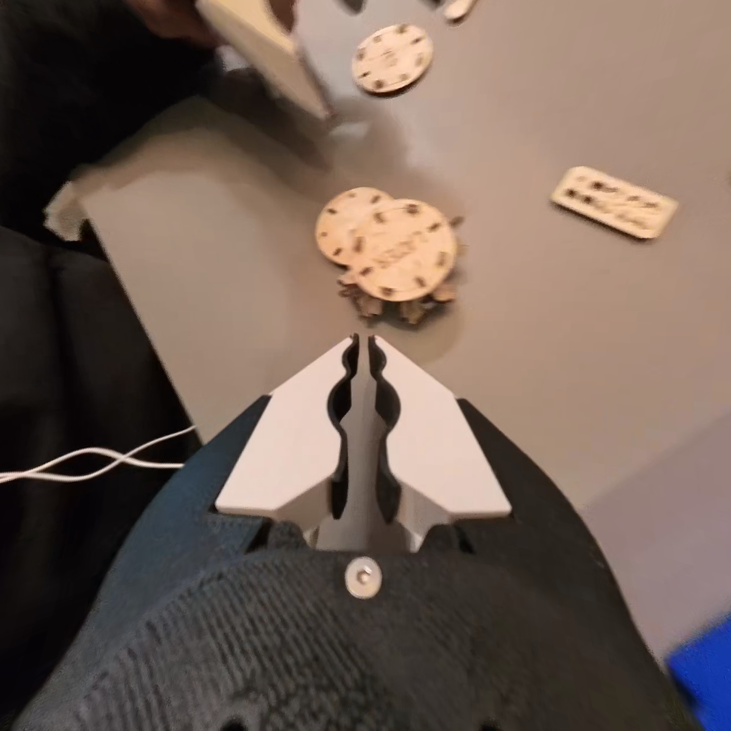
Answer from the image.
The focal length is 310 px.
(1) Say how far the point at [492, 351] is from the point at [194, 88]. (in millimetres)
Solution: Roughly 313 millimetres.
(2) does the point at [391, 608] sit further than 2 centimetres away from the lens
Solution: yes
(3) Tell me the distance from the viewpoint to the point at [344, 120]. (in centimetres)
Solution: The depth is 21.5 centimetres.
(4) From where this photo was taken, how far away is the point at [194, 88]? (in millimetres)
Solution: 250 millimetres or so.
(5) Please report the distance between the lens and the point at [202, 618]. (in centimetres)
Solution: About 4.5 centimetres from the camera.
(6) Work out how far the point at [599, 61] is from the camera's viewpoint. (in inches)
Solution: Depth: 7.3 inches.
